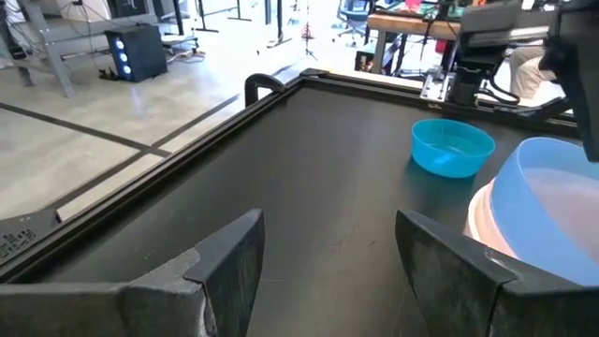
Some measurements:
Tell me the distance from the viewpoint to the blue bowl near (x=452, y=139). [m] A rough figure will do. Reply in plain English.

Relative to the camera, the blue bowl near (x=452, y=139) sits at a depth of 0.49 metres.

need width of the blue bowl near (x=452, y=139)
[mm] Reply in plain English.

The blue bowl near (x=452, y=139) has a width of 111 millimetres.

